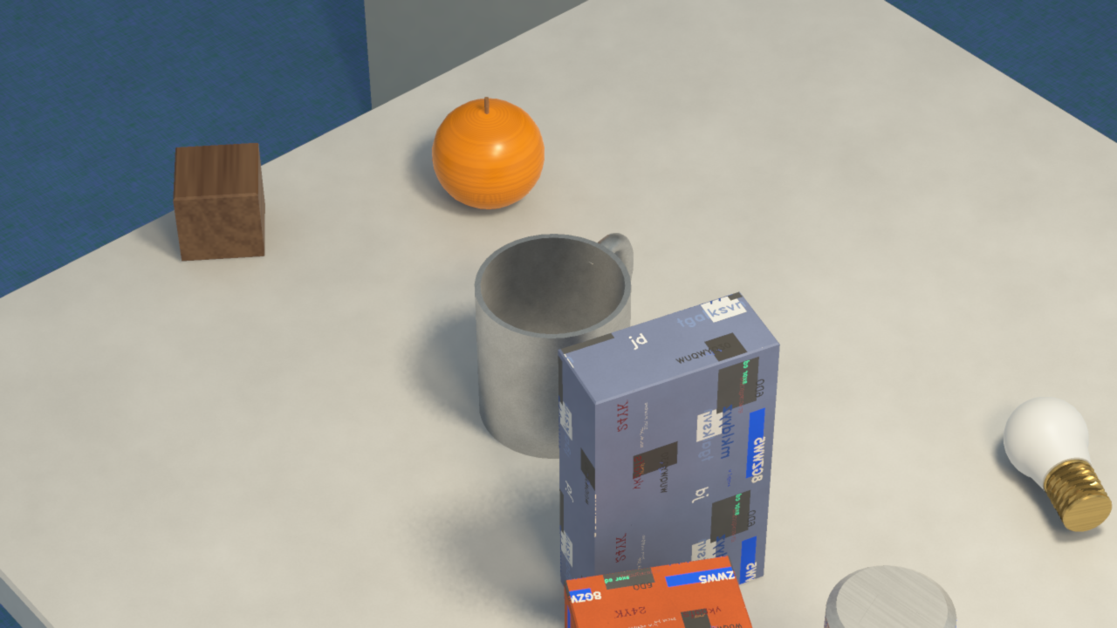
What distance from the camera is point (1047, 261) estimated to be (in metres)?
1.39

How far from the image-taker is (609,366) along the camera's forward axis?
1108mm

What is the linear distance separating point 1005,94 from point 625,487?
48.0 cm

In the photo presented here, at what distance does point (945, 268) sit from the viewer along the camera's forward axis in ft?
4.55

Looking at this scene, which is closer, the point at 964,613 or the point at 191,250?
the point at 964,613

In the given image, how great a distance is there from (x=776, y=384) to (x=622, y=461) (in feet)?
0.26

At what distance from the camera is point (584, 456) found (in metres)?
1.13

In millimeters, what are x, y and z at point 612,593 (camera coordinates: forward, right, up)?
(1124, 24, -123)

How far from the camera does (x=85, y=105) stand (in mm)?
2960

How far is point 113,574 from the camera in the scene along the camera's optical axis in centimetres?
122.7

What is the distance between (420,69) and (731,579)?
5.513 feet

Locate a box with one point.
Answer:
[668,442]

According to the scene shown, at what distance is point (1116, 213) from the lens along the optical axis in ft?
4.66

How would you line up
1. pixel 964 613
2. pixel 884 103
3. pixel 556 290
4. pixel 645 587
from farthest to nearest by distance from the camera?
pixel 884 103 → pixel 556 290 → pixel 964 613 → pixel 645 587

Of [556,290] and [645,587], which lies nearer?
[645,587]

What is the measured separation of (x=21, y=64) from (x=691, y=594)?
6.764ft

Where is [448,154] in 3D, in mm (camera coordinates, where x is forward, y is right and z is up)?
(1394, -60, 87)

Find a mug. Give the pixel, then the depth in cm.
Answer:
(544, 303), 131.0 cm

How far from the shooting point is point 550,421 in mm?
1264
